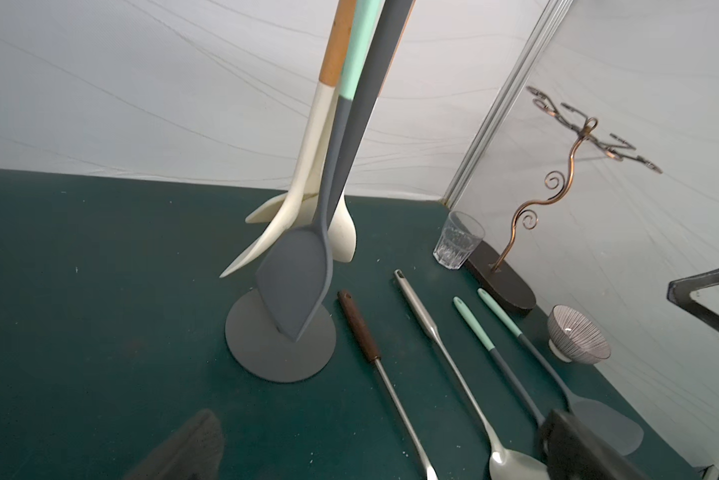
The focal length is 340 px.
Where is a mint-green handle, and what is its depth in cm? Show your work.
Location: (459, 303)
Edges: (454, 297), (491, 349)
Span in the image = √((491 − 454)² + (349 − 297)²) = 64 px
Actual span ≈ 10.3 cm
Depth = focal length × actual span ÷ span in the image = 340 × 10.3 ÷ 64 = 54.7 cm
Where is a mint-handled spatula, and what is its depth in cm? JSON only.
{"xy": [605, 421], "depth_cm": 49.9}
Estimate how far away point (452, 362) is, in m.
0.505
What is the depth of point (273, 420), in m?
0.344
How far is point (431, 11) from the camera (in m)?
0.603
